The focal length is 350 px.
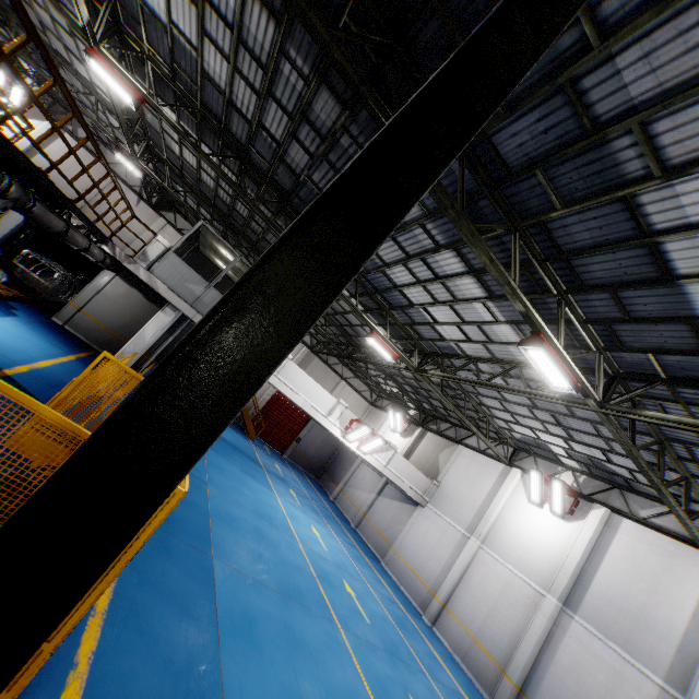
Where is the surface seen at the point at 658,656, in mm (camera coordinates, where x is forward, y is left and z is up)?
(10172, -8980, -8948)

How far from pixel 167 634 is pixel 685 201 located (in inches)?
380

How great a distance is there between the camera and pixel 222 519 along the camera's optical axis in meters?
9.86

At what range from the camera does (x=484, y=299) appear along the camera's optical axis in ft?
31.7

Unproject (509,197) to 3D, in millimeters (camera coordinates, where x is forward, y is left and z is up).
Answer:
(6645, -3042, 2897)

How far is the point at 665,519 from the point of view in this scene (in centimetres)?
1213

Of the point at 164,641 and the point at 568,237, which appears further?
the point at 568,237

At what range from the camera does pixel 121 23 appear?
34.0 ft

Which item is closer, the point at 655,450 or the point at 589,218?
the point at 589,218

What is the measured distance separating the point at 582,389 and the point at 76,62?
22686 millimetres

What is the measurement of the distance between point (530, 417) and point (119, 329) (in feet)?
62.1

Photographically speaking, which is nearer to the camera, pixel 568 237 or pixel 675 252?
pixel 675 252

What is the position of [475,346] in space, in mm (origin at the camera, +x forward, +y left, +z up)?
(12352, -4458, 96)

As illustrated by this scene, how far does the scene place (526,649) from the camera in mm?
12203

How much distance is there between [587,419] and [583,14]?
10.8 m

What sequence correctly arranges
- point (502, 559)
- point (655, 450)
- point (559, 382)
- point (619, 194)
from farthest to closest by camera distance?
1. point (502, 559)
2. point (655, 450)
3. point (559, 382)
4. point (619, 194)

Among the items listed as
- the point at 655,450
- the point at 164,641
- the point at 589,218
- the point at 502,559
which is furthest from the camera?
the point at 502,559

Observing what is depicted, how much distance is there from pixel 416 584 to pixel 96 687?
16.4 meters

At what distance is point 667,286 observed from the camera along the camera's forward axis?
19.8 feet

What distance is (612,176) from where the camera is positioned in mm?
5230

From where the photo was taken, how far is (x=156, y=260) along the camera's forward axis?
45.7 ft

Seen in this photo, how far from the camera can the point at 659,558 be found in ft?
37.9

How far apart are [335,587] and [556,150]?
1296 centimetres
